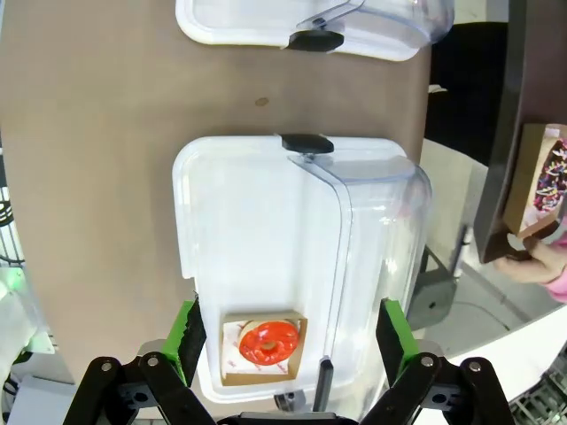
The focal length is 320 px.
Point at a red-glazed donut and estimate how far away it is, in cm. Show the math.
Position in the image: (268, 343)
Edge pixels: (239, 343), (297, 343)
Apparent size = 297 − 239 = 58 px
Actual size ≈ 8.8 cm
Depth = focal length × actual size / apparent size = 320 × 8.8 / 58 = 48.6 cm
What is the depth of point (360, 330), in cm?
27.8
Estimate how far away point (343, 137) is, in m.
0.386
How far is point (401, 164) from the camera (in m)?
0.289
